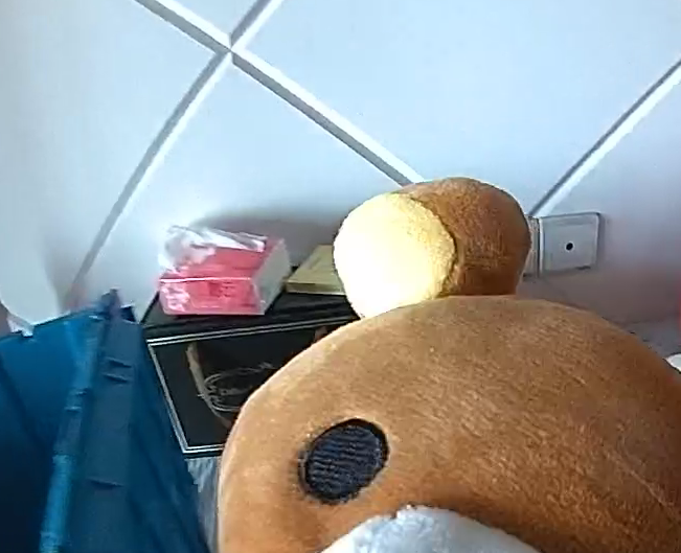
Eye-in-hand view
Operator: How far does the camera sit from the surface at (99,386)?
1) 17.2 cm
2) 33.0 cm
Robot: 2
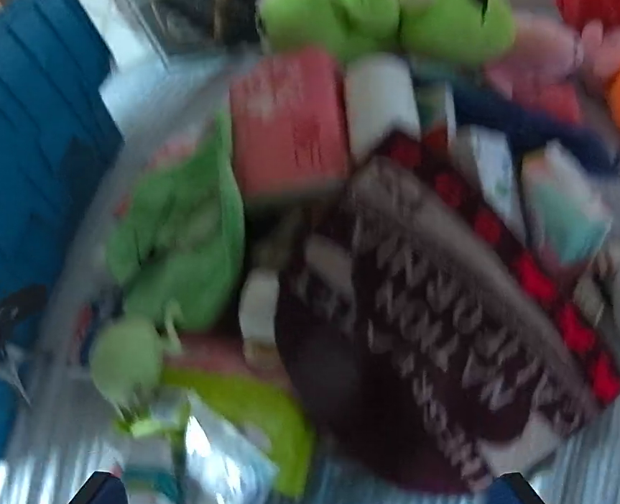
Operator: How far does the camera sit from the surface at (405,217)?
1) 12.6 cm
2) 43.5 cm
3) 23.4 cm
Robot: 3
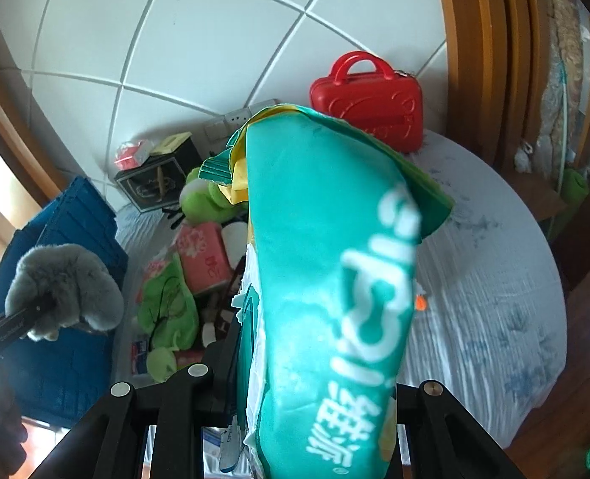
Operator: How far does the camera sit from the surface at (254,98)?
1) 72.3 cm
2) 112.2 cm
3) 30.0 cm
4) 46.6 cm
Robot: 1
